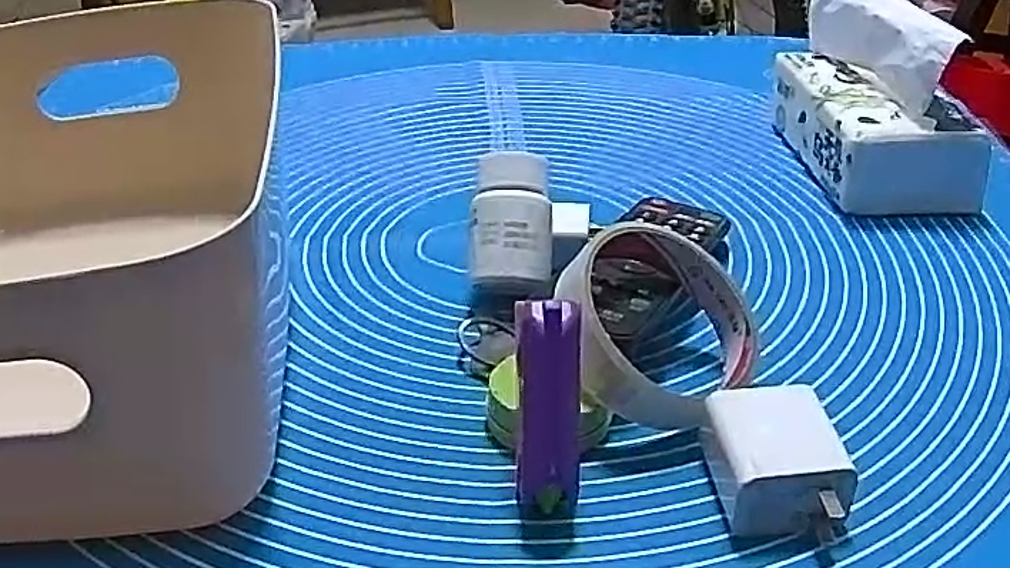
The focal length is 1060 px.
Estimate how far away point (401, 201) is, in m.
0.575
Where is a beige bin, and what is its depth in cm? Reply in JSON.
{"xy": [4, 321], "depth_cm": 29.7}
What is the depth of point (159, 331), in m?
0.310
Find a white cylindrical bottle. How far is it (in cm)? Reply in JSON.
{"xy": [512, 224], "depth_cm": 45.8}
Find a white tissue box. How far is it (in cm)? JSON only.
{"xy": [885, 160], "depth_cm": 50.4}
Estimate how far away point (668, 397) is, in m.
0.377
